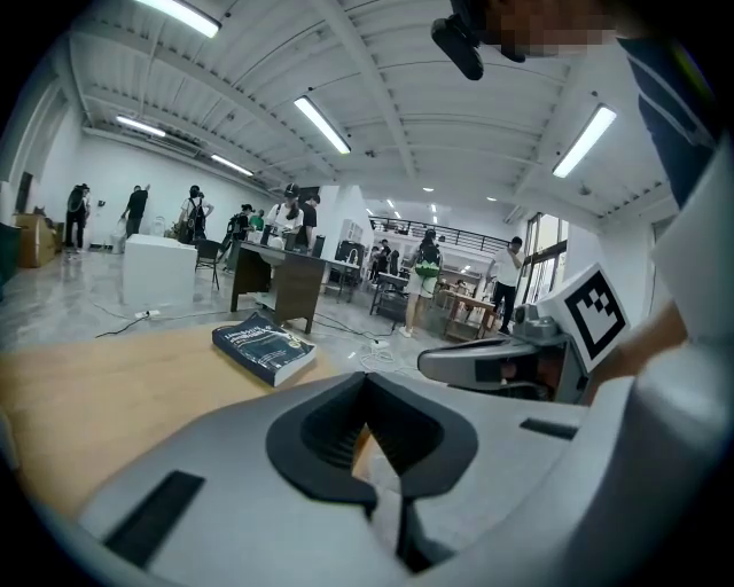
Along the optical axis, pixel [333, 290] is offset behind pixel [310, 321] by 209 cm.
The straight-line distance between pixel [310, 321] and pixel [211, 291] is 155 cm.
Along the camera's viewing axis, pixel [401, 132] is 190 cm out.
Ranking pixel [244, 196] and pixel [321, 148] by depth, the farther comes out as pixel [244, 196].
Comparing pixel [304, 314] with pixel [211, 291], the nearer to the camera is pixel [304, 314].
